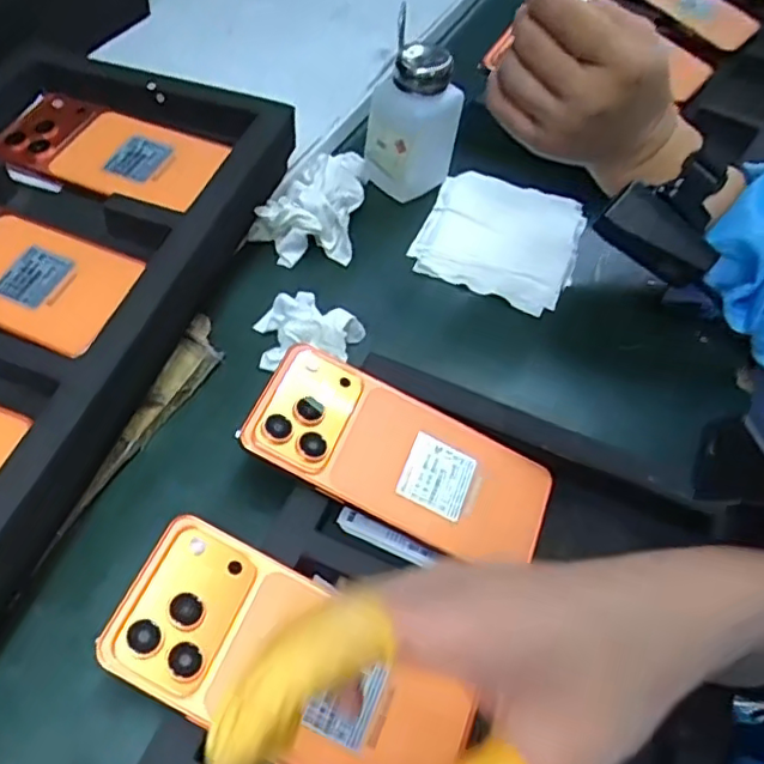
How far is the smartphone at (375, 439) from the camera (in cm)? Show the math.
Edge pixels: (262, 389), (539, 533)
Actual size parallel to the image plane ≈ 17.0 cm
Size in the image = √((539 - 262)² + (533 - 389)²) = 312 px
Focal length ≈ 690 px
Distance from the camera = focal length · actual size / size in the image = 690 · 17.0 / 312 = 37.6 cm
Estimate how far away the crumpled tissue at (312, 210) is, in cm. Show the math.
Edge pixels: (255, 208), (358, 208)
Actual size parallel to the image plane ≈ 7.6 cm
Size in the image = 358 - 255 = 103 px
Distance from the camera = focal length · actual size / size in the image = 690 · 7.6 / 103 = 50.9 cm
